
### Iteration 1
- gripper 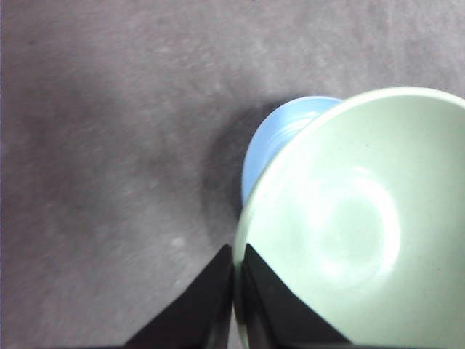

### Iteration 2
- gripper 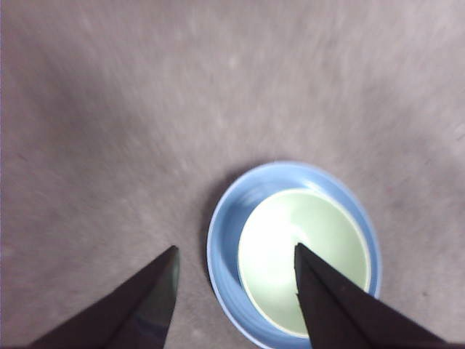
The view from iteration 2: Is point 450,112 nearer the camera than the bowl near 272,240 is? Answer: no

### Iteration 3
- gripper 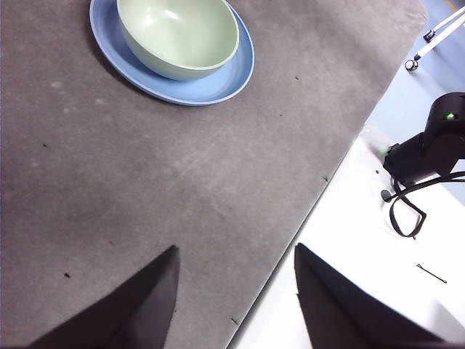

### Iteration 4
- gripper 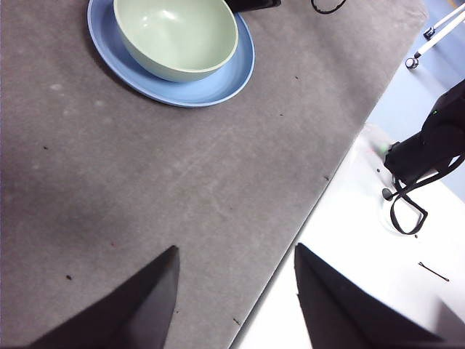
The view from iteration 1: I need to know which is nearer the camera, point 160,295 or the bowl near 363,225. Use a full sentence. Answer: Of the bowl near 363,225 and point 160,295, the one nearer the lens is the bowl near 363,225.
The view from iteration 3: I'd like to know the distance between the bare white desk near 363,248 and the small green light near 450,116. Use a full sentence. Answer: The distance from the bare white desk near 363,248 to the small green light near 450,116 is 7.5in.
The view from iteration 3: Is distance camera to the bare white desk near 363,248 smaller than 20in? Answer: yes
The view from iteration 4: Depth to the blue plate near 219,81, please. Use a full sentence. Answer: The blue plate near 219,81 appears at a camera distance of 16.8in.
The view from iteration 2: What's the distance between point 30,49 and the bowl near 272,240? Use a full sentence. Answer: The vector from point 30,49 to the bowl near 272,240 has a length of 13.7in.
